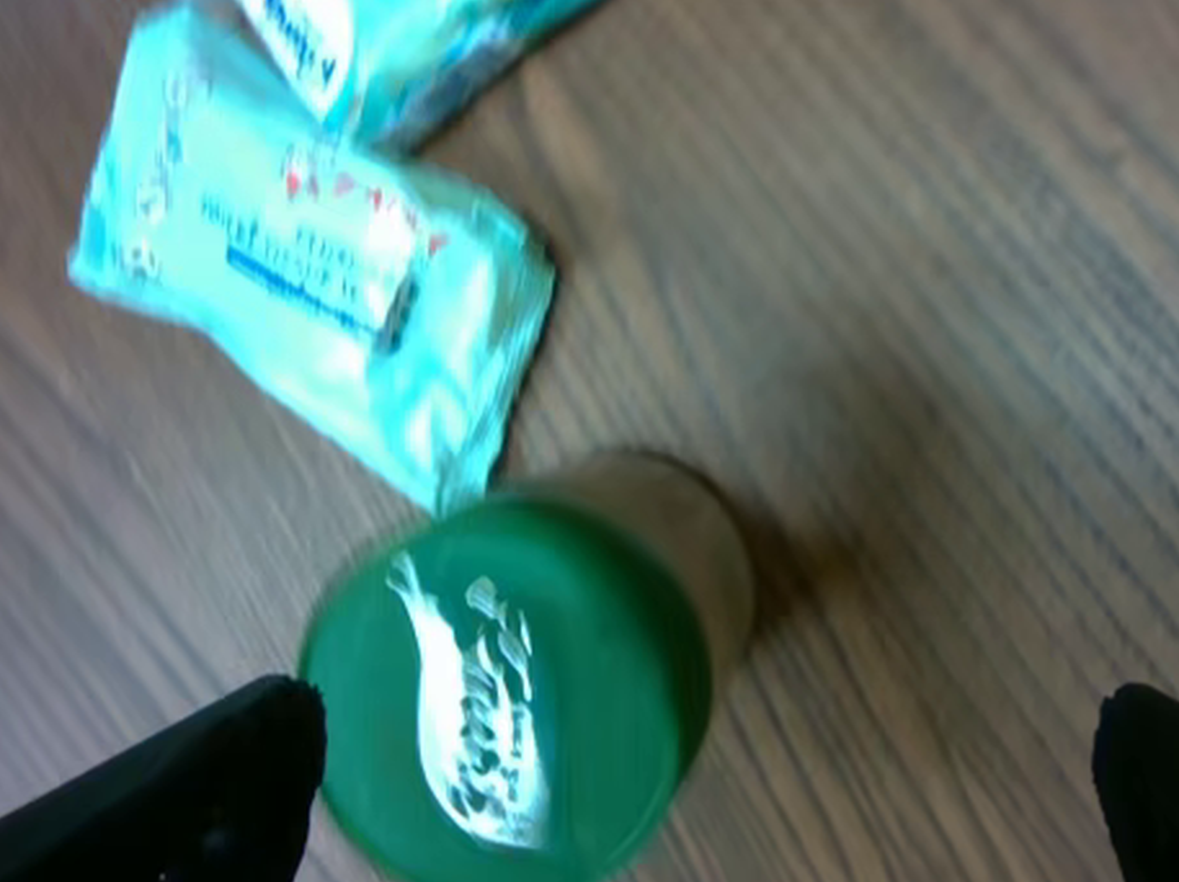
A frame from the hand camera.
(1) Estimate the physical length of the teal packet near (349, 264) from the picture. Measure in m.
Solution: Estimated 0.125 m.
